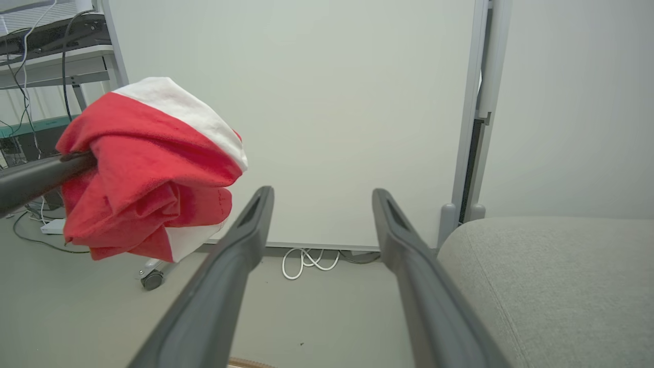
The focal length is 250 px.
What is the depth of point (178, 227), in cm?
18.3
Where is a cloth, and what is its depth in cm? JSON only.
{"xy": [148, 203], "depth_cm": 14.9}
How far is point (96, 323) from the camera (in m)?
0.70
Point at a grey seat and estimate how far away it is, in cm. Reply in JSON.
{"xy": [553, 274], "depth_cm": 30.3}
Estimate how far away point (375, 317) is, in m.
0.68
